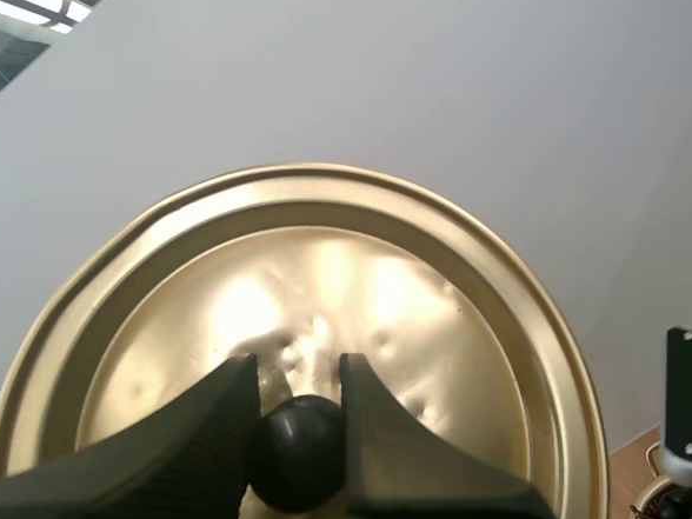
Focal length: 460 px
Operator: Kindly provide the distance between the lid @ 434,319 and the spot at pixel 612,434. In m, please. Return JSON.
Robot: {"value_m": 0.614}
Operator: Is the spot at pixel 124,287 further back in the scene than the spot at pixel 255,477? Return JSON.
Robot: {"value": true}
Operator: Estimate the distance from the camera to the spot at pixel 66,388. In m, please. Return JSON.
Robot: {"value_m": 0.137}
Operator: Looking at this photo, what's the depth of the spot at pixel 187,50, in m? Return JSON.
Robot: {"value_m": 0.397}
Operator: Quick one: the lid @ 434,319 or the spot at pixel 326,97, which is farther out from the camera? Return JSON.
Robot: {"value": "spot at pixel 326,97"}
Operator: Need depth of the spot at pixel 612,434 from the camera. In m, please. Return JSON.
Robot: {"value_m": 0.614}
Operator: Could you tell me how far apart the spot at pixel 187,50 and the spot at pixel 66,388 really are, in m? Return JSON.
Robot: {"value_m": 0.347}
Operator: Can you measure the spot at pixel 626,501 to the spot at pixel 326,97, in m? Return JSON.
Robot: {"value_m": 0.607}
